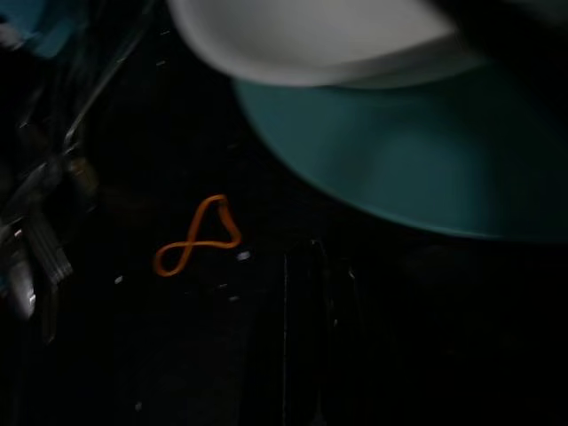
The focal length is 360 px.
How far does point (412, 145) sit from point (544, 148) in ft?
0.115

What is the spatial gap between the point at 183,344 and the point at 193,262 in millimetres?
40

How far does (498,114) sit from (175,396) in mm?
175

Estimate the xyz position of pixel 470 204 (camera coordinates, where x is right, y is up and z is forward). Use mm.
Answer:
(50, 1, 97)

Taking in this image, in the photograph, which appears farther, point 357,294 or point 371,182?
point 371,182

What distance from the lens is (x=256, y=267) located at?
0.476ft

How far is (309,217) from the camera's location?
133mm

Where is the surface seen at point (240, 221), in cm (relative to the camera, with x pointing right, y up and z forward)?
(-1.9, -0.5, 15.3)

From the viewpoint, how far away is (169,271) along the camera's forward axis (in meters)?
0.179

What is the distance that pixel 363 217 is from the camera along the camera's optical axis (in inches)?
4.74

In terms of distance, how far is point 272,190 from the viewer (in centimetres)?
14.6

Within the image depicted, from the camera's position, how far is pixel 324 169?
0.117 m

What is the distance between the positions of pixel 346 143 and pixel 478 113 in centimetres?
4.1

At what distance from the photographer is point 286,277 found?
0.262 ft

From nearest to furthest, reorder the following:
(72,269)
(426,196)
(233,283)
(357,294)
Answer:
(357,294) < (426,196) < (233,283) < (72,269)

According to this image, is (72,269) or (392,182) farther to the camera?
(72,269)

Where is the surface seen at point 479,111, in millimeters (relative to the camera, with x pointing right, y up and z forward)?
(60, 30, 110)

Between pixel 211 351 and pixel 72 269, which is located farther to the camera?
pixel 72 269

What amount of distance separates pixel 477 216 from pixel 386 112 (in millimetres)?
44

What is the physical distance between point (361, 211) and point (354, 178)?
12 millimetres

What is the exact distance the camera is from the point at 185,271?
0.562 feet

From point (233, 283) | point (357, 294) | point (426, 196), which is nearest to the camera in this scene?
point (357, 294)

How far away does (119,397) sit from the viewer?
0.196 meters
